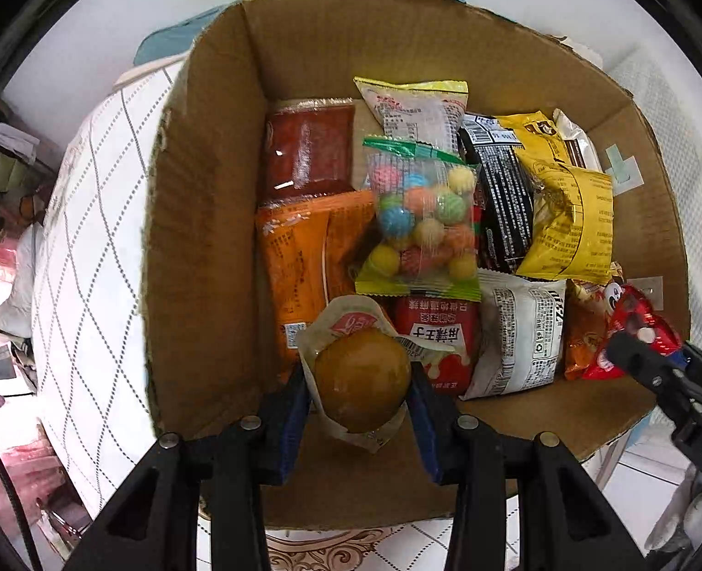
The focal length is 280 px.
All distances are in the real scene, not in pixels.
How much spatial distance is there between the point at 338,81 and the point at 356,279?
149mm

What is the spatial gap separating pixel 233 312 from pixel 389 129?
13.5cm

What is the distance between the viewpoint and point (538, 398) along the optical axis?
0.463 ft

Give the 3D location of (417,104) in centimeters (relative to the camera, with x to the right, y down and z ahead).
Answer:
(4.2, -11.7, 15.1)

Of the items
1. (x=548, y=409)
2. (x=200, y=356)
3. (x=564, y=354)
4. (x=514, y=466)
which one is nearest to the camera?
(x=514, y=466)

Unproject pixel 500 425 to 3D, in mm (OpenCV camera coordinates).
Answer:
(80, 75, 122)

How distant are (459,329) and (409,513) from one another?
0.388 feet

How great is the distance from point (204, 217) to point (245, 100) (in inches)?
3.55

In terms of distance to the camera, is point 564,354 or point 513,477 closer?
point 513,477

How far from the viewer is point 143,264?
0.072 metres

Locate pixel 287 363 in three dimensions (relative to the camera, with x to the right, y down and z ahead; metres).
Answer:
(-0.037, 0.046, 0.159)

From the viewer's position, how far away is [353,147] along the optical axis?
0.171 m

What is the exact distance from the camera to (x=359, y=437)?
103mm

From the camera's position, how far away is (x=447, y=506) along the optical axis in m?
0.070

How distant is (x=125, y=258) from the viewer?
166mm

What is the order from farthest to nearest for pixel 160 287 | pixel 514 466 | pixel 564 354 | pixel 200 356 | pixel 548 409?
pixel 564 354 → pixel 548 409 → pixel 200 356 → pixel 160 287 → pixel 514 466

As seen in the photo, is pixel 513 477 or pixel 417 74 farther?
pixel 417 74

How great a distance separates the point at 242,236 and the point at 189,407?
0.098 m

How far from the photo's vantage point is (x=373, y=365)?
0.316ft

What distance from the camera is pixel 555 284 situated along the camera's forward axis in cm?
15.3

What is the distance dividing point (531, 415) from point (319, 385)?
12.4 centimetres

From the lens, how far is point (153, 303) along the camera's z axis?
74 millimetres

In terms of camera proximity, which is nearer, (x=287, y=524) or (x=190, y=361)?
(x=287, y=524)
